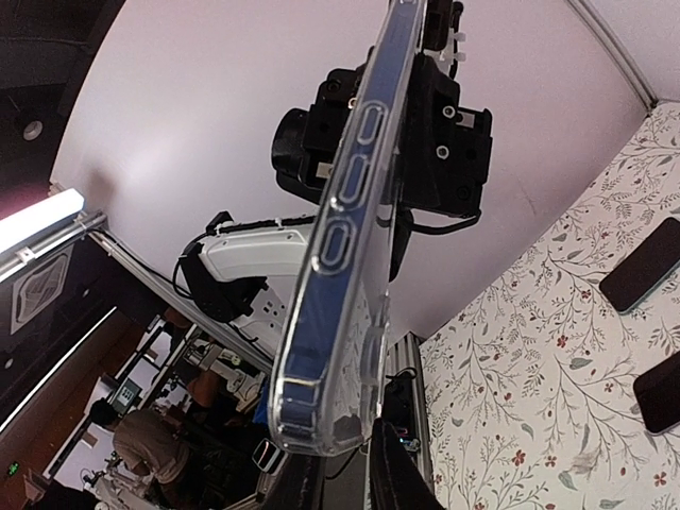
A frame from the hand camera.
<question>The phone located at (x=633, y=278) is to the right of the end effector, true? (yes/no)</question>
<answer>Yes</answer>
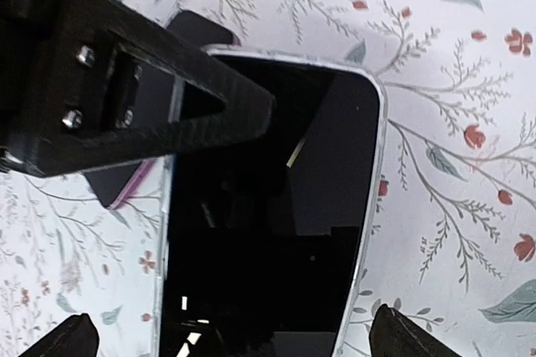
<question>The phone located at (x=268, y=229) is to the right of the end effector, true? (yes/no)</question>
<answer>Yes</answer>
